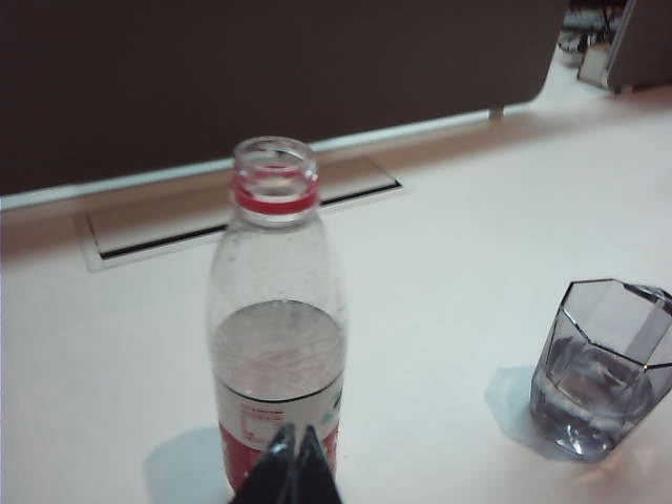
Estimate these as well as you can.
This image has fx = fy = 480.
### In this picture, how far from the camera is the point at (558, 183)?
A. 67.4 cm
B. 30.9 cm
A

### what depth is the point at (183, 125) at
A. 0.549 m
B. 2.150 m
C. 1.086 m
A

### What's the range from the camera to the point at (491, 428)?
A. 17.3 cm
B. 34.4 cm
B

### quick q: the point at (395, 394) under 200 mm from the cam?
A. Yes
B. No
B

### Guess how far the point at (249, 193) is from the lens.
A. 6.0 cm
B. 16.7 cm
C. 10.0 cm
B

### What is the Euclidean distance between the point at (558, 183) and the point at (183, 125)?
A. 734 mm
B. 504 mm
B

